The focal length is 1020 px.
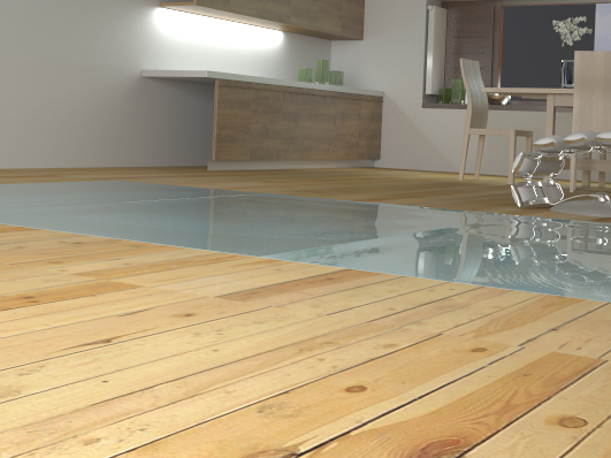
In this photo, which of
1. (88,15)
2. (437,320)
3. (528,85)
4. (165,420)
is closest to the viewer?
(165,420)

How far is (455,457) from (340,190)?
5177 millimetres

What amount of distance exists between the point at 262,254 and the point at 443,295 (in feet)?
2.34

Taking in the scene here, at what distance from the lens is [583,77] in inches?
293

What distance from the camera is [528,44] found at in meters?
10.4

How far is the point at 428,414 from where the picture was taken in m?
1.41

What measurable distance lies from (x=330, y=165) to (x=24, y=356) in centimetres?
854

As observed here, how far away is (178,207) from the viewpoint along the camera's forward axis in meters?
4.49

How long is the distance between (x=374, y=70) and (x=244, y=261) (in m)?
8.23

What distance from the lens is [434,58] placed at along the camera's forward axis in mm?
10561

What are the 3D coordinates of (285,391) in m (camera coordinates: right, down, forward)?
(-0.03, 0.23, 1.48)

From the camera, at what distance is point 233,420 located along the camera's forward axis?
4.34 feet

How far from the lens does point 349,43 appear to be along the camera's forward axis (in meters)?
10.9

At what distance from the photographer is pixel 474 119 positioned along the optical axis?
8.60 metres

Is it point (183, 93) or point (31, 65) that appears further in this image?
point (183, 93)

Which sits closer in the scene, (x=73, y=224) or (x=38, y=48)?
(x=73, y=224)

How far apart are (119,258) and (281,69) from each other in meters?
7.61

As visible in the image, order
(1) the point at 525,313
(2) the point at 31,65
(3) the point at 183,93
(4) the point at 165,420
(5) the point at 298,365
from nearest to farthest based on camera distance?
(4) the point at 165,420 → (5) the point at 298,365 → (1) the point at 525,313 → (2) the point at 31,65 → (3) the point at 183,93

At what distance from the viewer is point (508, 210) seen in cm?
540

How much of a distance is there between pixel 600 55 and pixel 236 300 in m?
5.79

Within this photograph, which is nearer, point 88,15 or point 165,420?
point 165,420

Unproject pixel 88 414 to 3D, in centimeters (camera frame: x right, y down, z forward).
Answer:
(-28, 23, 130)

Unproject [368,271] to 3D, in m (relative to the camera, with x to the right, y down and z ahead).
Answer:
(0.17, 0.11, 2.78)
